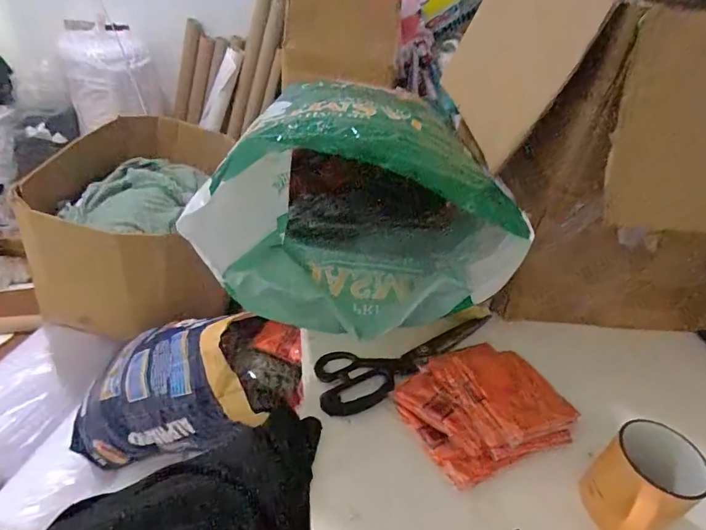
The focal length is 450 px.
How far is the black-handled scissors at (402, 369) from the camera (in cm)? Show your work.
Edge pixels: (317, 360), (490, 318)
Real size parallel to the image plane ~ 23.7 cm
Size in pixels = sqrt((490 - 317)**2 + (360 - 318)**2) = 178 px
Distance from the camera = focal length * real size / size in pixels = 450 * 23.7 / 178 = 59.9 cm
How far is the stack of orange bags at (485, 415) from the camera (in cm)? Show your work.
Edge pixels: (438, 354), (515, 461)
Real size parallel to the image plane ~ 15.4 cm
Size in pixels = sqrt((515 - 438)**2 + (461 - 354)**2) = 132 px
Distance from the camera = focal length * real size / size in pixels = 450 * 15.4 / 132 = 52.5 cm
